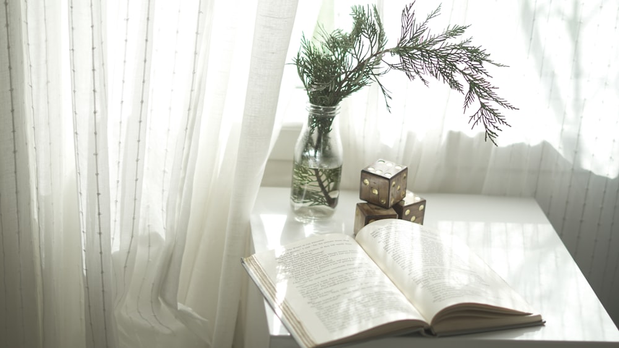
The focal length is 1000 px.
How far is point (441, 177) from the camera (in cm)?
139.3
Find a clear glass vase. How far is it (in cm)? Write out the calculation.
Location: (317, 165)
Edge pixels: (311, 219), (324, 107)
Size in pixels = √((324 − 311)² + (219 − 107)²) = 113 px
Actual size ≈ 14.0 cm
Distance from the camera = focal length × actual size / size in pixels = 1000 × 14.0 / 113 = 123.9 cm
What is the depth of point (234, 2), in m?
1.192
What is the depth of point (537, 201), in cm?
140.4
